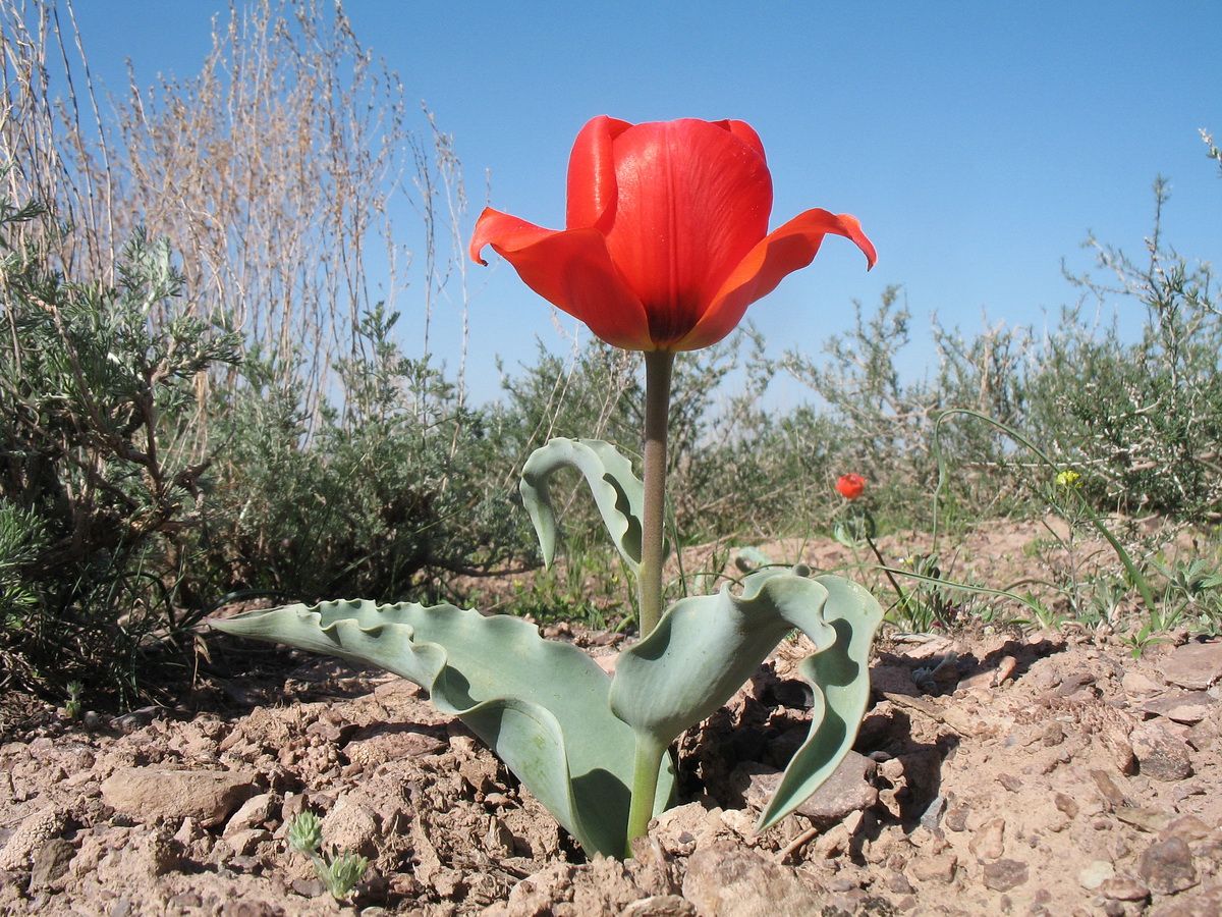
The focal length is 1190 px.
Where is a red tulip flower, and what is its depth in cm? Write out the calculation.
Pixel: (661, 233)
Opposite edges: (470, 252), (851, 219)
Size in pixels = √((851 − 470)² + (252 − 219)²) = 382 px
True size ≈ 10.3 cm
Depth = focal length × true size / size in pixels = 1190 × 10.3 / 382 = 32.1 cm
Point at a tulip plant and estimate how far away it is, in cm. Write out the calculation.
Pixel: (696, 649)
Opposite edges: (586, 845), (683, 123)
Size in pixels = √((683 − 586)² + (845 − 123)²) = 728 px
True size ≈ 19.7 cm
Depth = focal length × true size / size in pixels = 1190 × 19.7 / 728 = 32.2 cm
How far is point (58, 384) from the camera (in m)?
0.457
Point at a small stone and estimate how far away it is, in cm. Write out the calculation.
Pixel: (177, 794)
Opposite edges: (102, 793), (253, 794)
Size in pixels = √((253 − 102)² + (794 − 793)²) = 151 px
True size ≈ 4.7 cm
Depth = focal length × true size / size in pixels = 1190 × 4.7 / 151 = 37.0 cm
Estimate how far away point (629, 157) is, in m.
0.319
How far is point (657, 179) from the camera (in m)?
0.315
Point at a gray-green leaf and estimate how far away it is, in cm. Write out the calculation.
Pixel: (490, 697)
Opposite edges: (215, 619), (666, 796)
Size in pixels = √((666 − 215)² + (796 − 619)²) = 484 px
True size ≈ 14.5 cm
Depth = focal length × true size / size in pixels = 1190 × 14.5 / 484 = 35.7 cm
